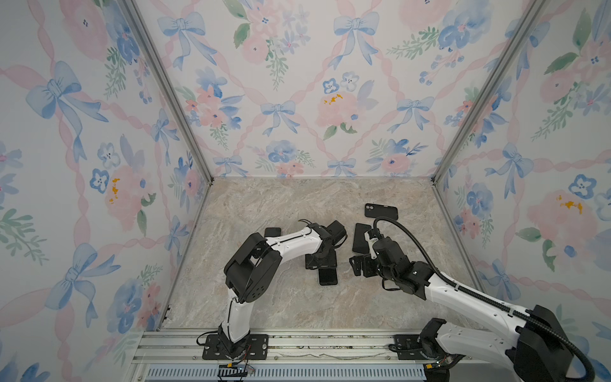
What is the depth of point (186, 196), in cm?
106.2
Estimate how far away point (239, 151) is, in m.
1.147
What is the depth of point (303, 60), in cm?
84.0
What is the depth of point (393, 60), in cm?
84.1
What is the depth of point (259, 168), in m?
1.223
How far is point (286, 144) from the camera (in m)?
1.113
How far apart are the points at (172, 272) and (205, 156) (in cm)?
54.9
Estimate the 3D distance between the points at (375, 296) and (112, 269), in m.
0.822
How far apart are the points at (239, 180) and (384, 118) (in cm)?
75.3
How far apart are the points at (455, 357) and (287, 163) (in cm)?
99.9
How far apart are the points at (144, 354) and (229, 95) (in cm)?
93.6
